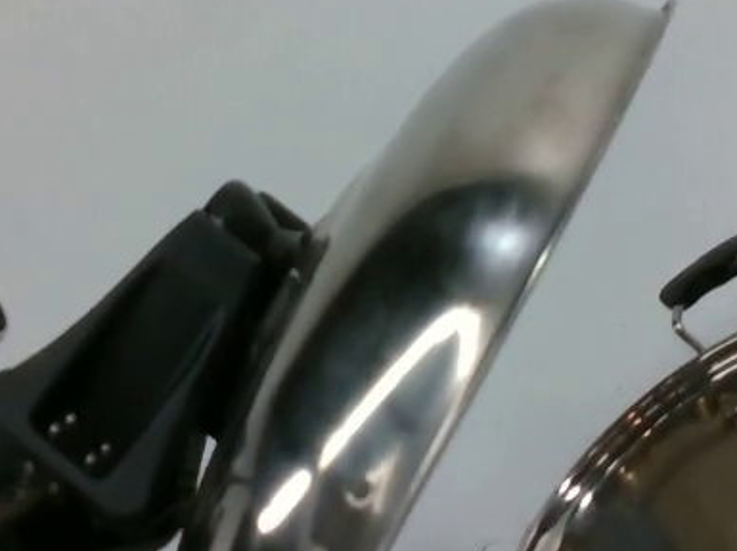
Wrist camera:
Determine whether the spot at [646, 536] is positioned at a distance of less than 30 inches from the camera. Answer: yes
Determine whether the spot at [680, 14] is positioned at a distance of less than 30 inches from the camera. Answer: yes
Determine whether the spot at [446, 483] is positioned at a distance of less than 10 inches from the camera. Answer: no
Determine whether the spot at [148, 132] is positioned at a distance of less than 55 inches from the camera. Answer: yes
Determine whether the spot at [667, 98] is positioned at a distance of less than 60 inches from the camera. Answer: yes
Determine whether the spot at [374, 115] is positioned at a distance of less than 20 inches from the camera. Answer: no
